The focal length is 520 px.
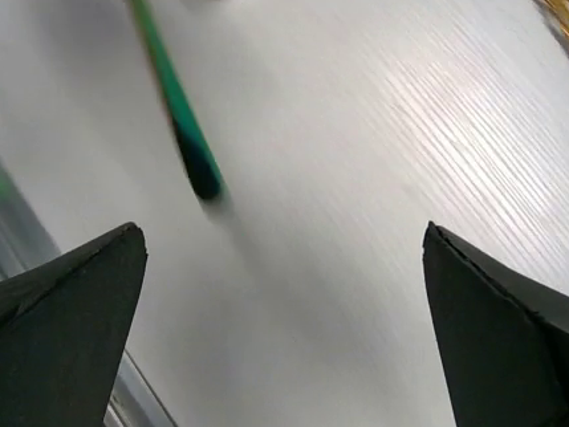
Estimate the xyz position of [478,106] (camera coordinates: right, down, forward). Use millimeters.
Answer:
(113, -62, 295)

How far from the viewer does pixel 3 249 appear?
1.178 ft

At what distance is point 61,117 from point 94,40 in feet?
0.18

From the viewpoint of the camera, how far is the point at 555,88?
0.942 feet

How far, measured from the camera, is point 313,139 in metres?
0.31

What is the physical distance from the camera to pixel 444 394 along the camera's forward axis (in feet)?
1.01

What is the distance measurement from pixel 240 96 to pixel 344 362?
6.86 inches

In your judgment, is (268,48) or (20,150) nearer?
(268,48)

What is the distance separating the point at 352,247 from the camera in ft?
1.02

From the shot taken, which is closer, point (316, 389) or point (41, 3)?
point (316, 389)

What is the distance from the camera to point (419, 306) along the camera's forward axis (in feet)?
1.01

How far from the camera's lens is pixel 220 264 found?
328mm

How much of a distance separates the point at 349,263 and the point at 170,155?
131 mm

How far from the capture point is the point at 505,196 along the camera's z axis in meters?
0.29

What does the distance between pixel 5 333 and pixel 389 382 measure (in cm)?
26.5

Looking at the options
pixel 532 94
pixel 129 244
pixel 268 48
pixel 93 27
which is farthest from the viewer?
pixel 93 27

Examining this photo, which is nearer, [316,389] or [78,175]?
[316,389]

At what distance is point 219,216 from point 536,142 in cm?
19.4

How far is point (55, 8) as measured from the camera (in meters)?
0.34

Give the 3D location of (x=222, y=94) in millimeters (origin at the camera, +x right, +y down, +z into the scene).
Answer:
(-39, -74, 323)

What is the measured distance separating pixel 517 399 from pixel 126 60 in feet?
1.03

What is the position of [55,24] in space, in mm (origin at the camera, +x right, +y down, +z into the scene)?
(-152, -126, 342)

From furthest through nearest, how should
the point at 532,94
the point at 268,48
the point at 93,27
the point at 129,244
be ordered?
the point at 93,27
the point at 268,48
the point at 532,94
the point at 129,244
